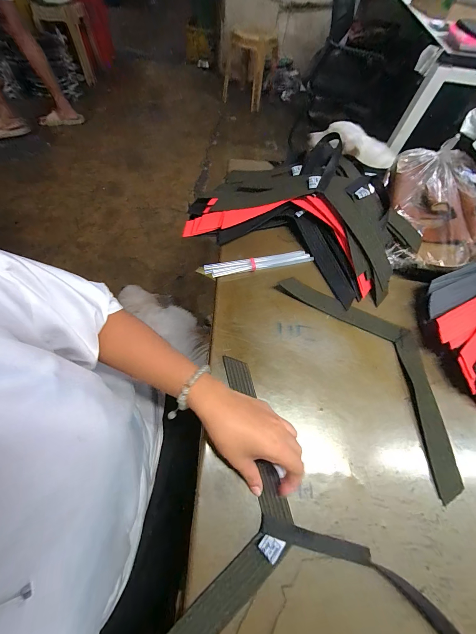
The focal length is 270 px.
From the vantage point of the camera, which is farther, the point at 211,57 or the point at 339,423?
the point at 211,57

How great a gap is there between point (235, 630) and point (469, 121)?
0.853 meters

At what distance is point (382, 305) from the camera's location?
45.1cm

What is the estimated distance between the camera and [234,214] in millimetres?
468

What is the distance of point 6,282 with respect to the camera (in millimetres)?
206

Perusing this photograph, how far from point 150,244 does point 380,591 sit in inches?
54.62

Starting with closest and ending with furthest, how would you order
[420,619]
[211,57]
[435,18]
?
[420,619] < [435,18] < [211,57]

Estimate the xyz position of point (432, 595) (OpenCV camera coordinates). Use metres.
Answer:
(0.200, 0.284, 0.314)

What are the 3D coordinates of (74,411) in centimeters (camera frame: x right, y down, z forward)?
(-13.0, 7.2, 21.4)

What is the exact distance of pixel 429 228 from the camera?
18.11 inches

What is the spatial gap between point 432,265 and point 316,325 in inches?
8.12

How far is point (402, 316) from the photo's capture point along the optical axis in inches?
17.67

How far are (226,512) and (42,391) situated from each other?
247 mm

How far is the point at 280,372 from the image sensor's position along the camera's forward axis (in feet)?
1.303

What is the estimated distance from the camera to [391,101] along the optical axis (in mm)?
1534

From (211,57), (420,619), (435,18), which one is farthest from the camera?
(211,57)

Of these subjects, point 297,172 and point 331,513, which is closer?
point 331,513

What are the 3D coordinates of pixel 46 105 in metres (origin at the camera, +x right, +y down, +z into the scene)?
(-1.278, -1.425, 1.615)

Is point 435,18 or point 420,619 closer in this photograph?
point 420,619

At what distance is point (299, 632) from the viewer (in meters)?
0.294

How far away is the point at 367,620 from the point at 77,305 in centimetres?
43.4

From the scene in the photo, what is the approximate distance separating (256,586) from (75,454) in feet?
0.783

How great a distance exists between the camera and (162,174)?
1.590 m
